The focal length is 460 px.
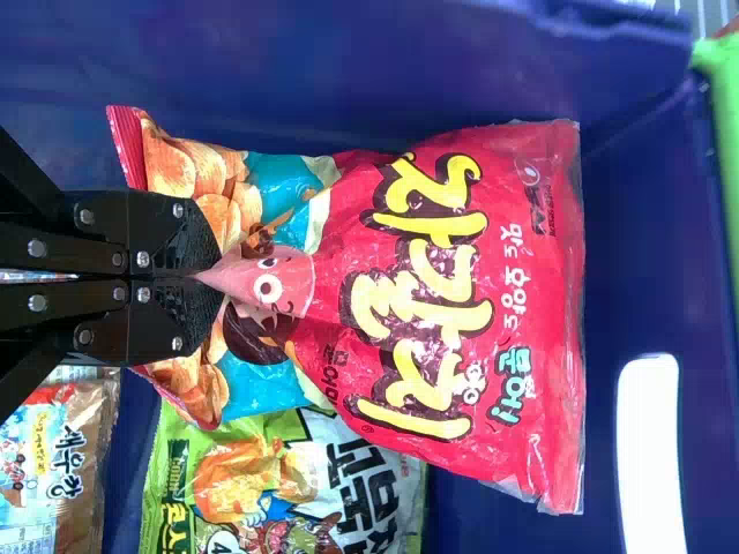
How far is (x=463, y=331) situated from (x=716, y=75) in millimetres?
145

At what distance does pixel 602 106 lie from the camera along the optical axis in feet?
0.68

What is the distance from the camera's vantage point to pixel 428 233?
6.04 inches

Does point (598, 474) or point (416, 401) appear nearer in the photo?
point (416, 401)

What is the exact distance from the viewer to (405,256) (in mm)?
149

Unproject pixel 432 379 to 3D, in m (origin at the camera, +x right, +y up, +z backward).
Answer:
(0.019, -0.034, -0.148)

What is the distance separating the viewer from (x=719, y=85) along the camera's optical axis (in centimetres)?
17.5

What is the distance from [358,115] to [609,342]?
0.16 meters

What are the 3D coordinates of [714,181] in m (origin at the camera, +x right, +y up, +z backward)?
(0.131, 0.036, -0.174)

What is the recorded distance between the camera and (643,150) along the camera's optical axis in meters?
0.21

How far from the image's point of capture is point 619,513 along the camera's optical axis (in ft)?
0.66

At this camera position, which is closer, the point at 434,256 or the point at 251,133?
the point at 434,256

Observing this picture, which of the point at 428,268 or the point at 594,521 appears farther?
the point at 594,521

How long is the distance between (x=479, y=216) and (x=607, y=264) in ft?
0.34

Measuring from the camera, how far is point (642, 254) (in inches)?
7.98

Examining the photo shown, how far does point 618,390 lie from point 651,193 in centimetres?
9.1

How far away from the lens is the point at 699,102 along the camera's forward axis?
183mm

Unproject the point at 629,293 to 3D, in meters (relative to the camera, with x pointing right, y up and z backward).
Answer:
(0.117, -0.009, -0.207)

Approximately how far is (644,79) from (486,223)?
0.10 meters

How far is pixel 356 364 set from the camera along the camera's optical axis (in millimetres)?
151

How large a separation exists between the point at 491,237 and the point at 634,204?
10.0 cm
